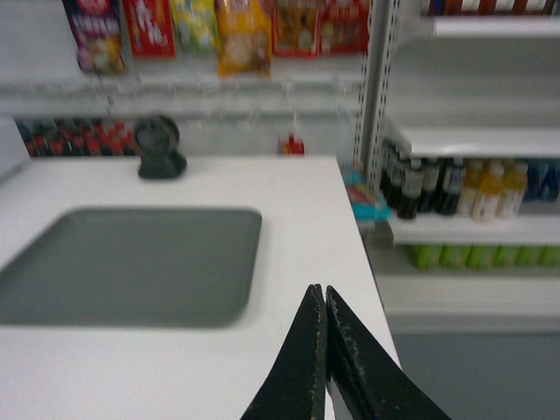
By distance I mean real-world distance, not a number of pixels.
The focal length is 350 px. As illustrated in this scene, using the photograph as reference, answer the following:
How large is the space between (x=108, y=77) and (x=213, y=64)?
1.159 ft

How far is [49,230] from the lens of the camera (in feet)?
1.836

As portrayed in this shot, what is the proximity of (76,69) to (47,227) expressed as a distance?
2.689 ft

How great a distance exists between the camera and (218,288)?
1.501ft

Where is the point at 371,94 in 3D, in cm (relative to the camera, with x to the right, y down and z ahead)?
(29.8, -42.9, 122.8)

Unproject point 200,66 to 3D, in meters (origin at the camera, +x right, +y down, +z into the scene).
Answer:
(-0.285, -0.496, 1.160)

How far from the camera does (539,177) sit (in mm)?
1222

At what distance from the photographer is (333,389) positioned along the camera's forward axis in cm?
8.7

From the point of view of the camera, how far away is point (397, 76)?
1.185 metres

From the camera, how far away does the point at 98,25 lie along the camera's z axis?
105.2 cm

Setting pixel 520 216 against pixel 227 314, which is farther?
pixel 520 216

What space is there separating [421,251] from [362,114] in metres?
0.548

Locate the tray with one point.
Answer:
[131,262]

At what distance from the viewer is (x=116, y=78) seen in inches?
45.67

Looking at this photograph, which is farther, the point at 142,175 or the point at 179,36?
the point at 179,36

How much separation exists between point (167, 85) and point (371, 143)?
74.6 centimetres

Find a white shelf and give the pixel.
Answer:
(476, 140)

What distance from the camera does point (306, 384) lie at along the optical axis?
65 millimetres
